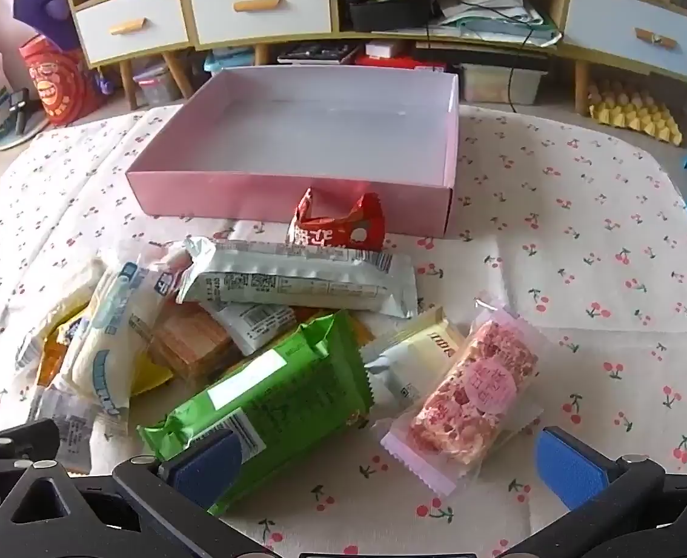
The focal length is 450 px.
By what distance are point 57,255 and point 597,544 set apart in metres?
0.416

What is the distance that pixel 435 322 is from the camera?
10.21 inches

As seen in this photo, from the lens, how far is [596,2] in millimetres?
776

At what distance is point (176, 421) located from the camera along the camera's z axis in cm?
18.6

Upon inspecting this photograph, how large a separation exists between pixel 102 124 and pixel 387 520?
555mm

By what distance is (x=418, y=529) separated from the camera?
0.187 m

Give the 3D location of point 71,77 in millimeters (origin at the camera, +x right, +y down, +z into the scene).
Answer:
(-926, -693, 1217)

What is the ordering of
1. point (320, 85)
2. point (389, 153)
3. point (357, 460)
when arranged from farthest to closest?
point (320, 85), point (389, 153), point (357, 460)

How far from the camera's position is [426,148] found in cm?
39.1

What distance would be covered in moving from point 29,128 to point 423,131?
1636 mm

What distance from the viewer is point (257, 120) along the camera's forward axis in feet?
1.451

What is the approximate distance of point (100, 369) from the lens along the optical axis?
0.207 metres

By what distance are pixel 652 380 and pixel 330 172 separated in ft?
0.953

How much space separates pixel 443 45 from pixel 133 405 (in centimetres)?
102.9

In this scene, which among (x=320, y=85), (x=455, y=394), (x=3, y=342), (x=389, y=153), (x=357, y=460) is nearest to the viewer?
(x=455, y=394)

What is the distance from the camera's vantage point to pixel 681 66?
31.99 inches

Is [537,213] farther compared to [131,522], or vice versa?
[537,213]

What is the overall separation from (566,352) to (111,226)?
36.4cm

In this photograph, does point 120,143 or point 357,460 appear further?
point 120,143

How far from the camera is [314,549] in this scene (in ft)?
0.606

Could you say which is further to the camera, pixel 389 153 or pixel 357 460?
pixel 389 153

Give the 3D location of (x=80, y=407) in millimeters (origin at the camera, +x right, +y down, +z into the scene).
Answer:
(-139, 63, 201)

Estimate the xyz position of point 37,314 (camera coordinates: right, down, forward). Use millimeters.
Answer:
(-244, 21, 299)
